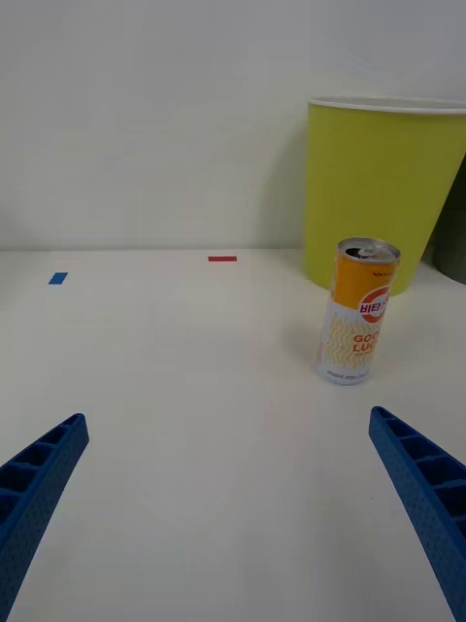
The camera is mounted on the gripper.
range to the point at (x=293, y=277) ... 0.57 metres
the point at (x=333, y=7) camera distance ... 0.47 metres
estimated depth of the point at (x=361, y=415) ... 0.34 metres
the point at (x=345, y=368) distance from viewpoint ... 0.36 metres
